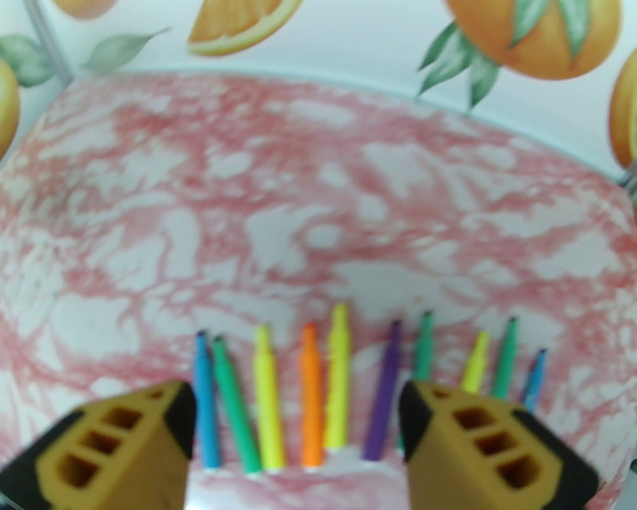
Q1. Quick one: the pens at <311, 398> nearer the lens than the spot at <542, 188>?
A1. yes

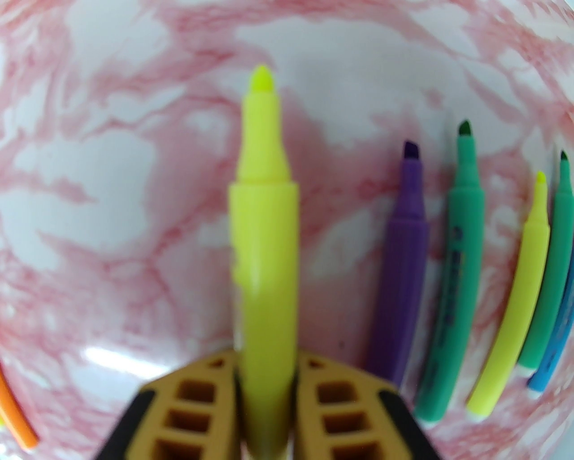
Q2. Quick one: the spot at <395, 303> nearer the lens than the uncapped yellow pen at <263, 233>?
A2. no

